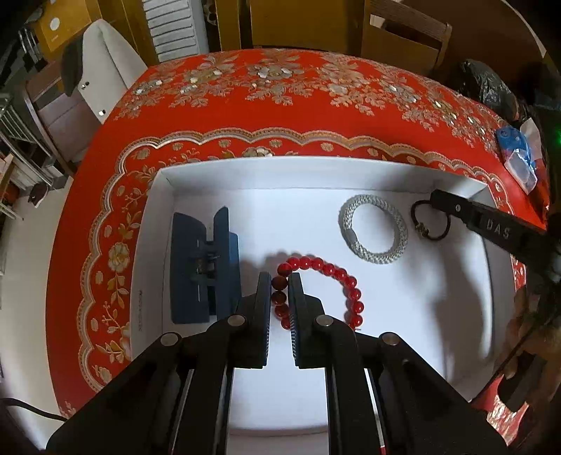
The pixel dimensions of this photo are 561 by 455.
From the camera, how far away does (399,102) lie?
0.245 meters

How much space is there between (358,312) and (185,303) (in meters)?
0.113

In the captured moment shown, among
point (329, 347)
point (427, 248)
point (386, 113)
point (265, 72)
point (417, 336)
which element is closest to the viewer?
point (329, 347)

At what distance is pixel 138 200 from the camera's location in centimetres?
17.3

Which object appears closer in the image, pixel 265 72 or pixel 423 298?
pixel 423 298

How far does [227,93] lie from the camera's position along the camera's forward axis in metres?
0.231

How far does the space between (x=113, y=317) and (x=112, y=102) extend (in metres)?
0.637

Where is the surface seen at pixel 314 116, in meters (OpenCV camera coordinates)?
(0.041, -0.125, 0.215)

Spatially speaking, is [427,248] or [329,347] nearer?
[329,347]

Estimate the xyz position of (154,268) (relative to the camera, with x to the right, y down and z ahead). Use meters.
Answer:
(-0.088, 0.028, 0.136)

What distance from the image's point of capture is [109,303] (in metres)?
0.136

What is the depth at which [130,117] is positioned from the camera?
0.220 m

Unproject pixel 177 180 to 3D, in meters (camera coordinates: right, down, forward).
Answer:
(-0.079, -0.039, 0.156)

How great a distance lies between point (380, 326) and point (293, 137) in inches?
7.33

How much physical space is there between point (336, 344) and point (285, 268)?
3.38 inches

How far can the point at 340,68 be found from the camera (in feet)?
0.888

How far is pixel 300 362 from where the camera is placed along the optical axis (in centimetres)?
6.5

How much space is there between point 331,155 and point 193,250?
0.152m

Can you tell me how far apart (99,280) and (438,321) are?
30.4 cm

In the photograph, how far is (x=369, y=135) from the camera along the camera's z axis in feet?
0.685

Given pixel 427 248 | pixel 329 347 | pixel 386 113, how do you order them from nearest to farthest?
pixel 329 347 < pixel 427 248 < pixel 386 113

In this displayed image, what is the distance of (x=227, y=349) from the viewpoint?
6.1 cm

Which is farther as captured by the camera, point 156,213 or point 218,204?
point 218,204
